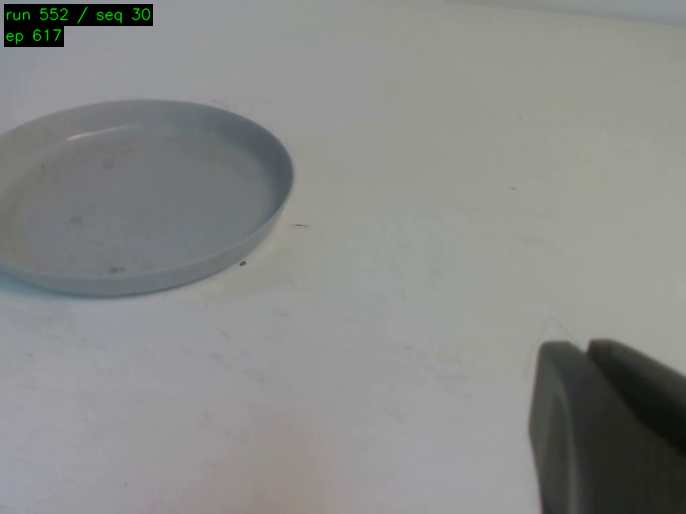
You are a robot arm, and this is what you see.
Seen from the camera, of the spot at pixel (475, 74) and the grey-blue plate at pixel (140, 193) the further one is the spot at pixel (475, 74).
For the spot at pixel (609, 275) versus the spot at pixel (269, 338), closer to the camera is the spot at pixel (269, 338).
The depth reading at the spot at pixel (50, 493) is 264 mm.
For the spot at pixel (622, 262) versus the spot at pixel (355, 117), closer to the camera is the spot at pixel (622, 262).
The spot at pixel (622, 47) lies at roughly 710 mm from the camera.
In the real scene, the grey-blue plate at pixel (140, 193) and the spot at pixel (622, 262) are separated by 309 mm, point to point.
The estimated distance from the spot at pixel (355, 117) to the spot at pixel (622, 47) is 361 mm.
